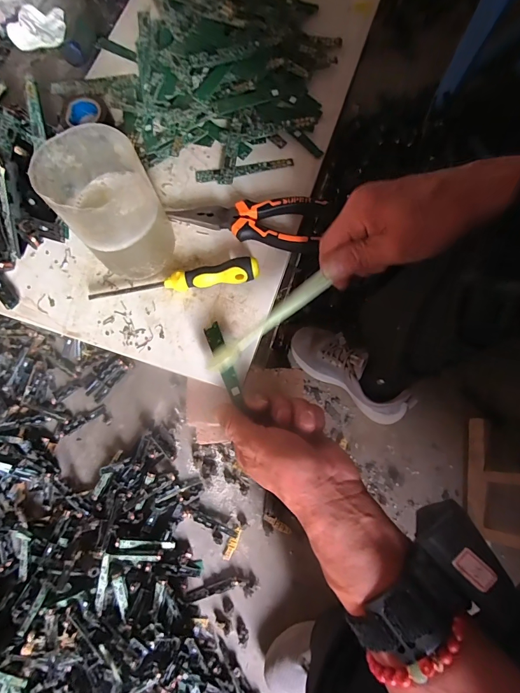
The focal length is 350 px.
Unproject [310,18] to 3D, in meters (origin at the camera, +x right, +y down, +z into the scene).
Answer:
(0.057, -0.365, 0.415)

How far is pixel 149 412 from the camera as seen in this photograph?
29.50 inches

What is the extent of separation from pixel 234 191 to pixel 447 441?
0.595 meters

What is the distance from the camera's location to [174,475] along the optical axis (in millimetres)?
680

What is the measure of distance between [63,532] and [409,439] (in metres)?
0.682

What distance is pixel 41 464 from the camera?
0.682m

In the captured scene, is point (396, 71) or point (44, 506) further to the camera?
point (396, 71)

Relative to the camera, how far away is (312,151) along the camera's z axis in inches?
14.72

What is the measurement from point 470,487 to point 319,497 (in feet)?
1.834

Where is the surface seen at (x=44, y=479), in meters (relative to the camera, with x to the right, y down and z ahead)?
(-0.430, 0.267, 0.690)

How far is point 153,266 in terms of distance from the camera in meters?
0.322

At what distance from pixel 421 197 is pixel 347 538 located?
230 mm

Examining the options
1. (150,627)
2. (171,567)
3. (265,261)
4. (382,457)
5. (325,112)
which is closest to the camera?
(265,261)

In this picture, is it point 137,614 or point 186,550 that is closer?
point 137,614

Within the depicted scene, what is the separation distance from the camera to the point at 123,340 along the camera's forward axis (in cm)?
32.3

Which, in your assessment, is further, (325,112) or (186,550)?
(186,550)

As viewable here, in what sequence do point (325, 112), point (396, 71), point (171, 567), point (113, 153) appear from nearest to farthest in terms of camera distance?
1. point (113, 153)
2. point (325, 112)
3. point (171, 567)
4. point (396, 71)

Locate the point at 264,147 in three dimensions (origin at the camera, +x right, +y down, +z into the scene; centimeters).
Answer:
(0.4, -20.4, 37.6)

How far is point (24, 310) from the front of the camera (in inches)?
13.21

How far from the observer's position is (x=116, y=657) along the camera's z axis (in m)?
0.545

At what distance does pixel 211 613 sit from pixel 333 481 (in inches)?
22.21

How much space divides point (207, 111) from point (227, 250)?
0.510 ft

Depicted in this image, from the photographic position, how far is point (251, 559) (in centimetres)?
63.9
